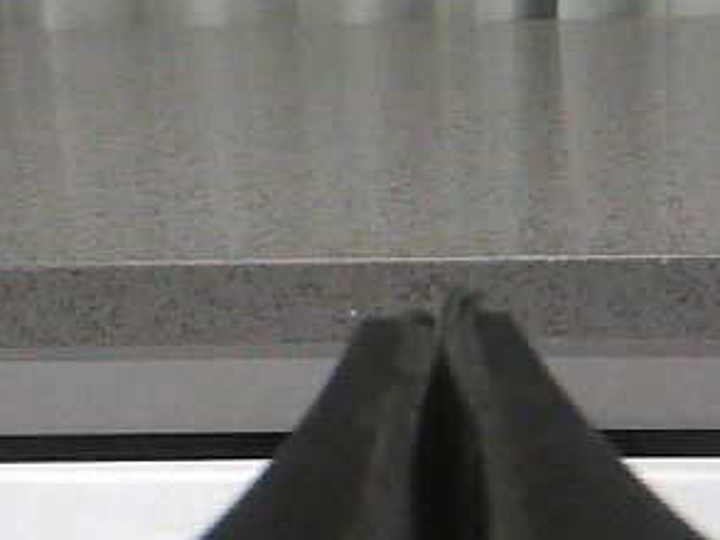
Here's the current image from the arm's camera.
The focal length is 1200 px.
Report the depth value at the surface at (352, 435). approx. 97 millimetres
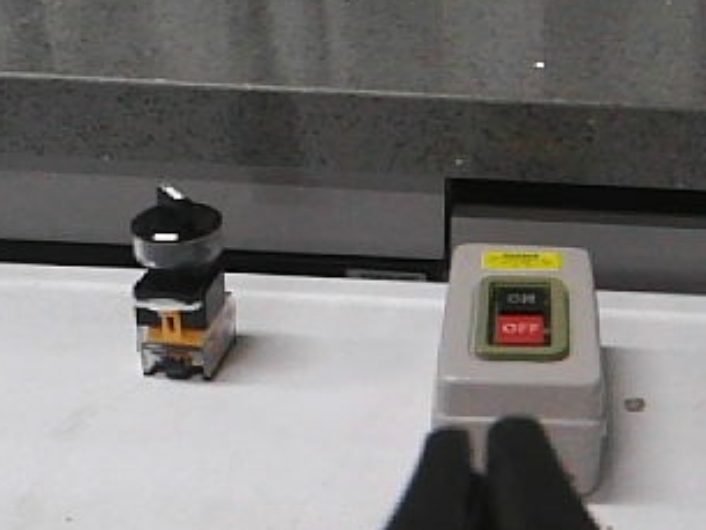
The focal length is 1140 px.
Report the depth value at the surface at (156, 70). approx. 525 millimetres
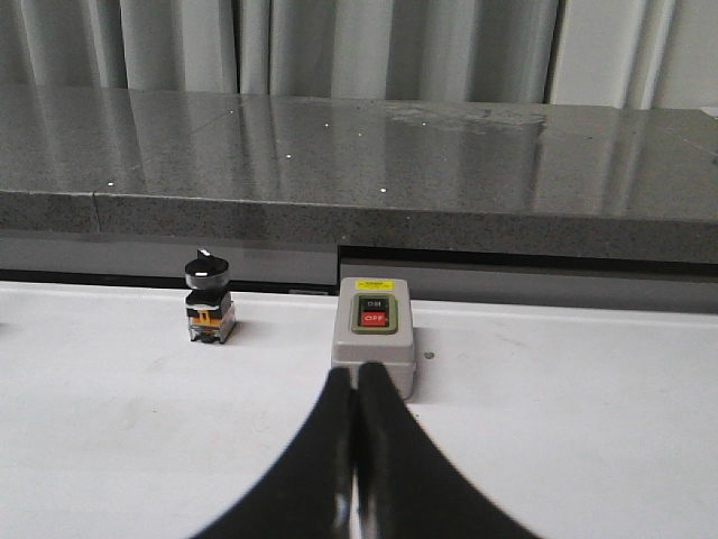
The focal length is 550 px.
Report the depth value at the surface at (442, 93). approx. 1082 millimetres
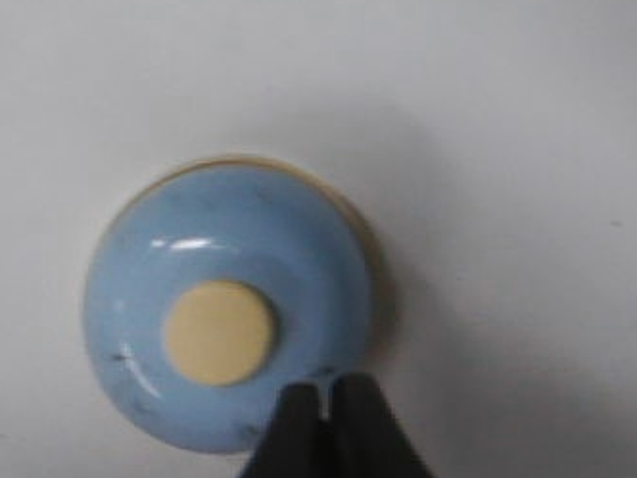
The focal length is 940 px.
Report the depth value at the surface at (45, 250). approx. 208 millimetres
